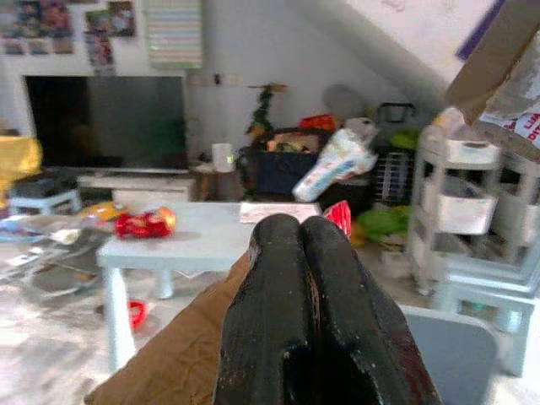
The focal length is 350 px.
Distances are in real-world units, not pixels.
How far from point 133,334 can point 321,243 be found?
4.453ft

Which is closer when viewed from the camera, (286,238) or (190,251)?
(286,238)

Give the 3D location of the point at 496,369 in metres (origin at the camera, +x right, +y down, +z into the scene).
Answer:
(0.305, 0.231, 0.461)

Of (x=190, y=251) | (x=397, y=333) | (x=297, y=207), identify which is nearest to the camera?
(x=397, y=333)

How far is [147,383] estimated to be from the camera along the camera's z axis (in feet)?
0.294

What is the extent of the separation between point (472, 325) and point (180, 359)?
49.2 centimetres

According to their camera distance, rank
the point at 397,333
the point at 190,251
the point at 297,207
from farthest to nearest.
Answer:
the point at 297,207 > the point at 190,251 > the point at 397,333

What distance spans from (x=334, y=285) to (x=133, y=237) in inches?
42.92

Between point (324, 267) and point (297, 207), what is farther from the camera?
point (297, 207)

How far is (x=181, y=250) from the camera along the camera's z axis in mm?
999

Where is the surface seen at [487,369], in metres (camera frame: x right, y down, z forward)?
(0.293, 0.232, 0.463)

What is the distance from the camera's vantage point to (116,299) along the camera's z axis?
101.1 cm

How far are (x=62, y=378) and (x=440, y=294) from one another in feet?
4.230

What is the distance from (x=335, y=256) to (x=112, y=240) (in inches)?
43.10

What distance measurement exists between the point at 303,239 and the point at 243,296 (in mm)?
26

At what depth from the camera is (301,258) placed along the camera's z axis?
7.4 cm

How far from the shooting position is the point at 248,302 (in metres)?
0.063

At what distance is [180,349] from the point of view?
94 mm

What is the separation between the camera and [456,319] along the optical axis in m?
0.470

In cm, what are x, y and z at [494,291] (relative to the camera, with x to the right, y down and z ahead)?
(72.1, 29.6, 109.9)

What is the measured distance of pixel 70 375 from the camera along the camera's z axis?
42.13 inches

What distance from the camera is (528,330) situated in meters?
1.068
